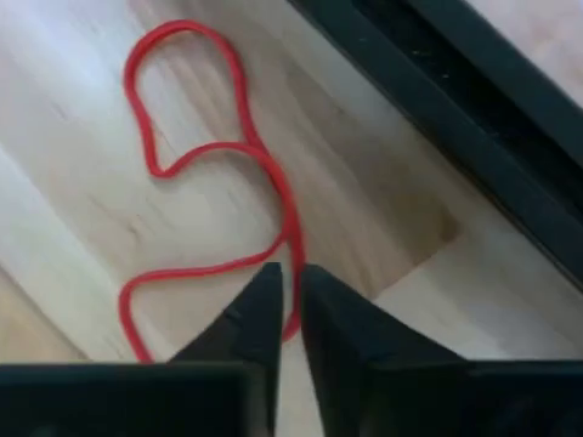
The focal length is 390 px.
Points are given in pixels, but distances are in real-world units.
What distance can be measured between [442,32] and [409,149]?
0.026m

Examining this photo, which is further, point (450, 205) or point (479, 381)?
point (450, 205)

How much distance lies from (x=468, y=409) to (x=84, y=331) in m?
0.118

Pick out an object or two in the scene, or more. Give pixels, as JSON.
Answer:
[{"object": "red rubber band", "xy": [290, 225]}]

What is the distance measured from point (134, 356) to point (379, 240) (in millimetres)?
82

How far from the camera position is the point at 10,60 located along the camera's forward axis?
0.359 ft

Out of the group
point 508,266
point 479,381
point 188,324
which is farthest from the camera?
point 188,324

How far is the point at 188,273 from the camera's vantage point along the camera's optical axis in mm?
107

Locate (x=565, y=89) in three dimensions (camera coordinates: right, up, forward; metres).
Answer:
(0.052, 0.025, 0.079)

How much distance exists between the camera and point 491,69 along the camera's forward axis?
69mm

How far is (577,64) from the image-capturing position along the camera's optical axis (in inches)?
3.05

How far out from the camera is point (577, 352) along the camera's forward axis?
0.289 ft

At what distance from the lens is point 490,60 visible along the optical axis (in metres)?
0.068

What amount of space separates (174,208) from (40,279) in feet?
0.187

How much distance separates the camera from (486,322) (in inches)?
3.60

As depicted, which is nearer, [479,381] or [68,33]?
[479,381]

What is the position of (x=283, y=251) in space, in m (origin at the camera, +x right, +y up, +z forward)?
(-0.002, -0.008, 0.100)

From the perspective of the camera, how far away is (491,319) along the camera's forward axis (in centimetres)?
9.1
